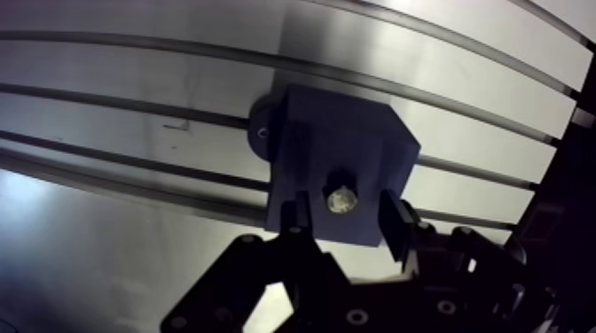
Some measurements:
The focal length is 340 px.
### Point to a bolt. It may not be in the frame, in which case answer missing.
339,198

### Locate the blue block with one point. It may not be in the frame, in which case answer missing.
341,142

